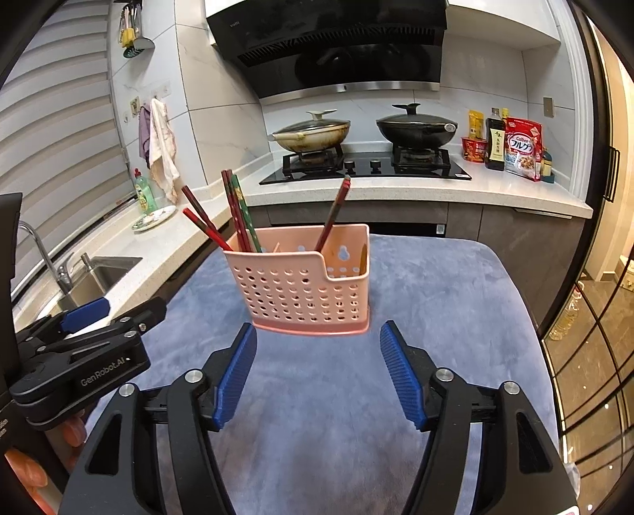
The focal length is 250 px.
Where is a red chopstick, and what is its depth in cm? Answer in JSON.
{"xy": [188, 213], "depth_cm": 25.4}
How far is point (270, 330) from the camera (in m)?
0.375
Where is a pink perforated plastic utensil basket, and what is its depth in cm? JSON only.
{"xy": [296, 290], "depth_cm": 31.4}
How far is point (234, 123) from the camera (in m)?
0.920
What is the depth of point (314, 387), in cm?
28.8
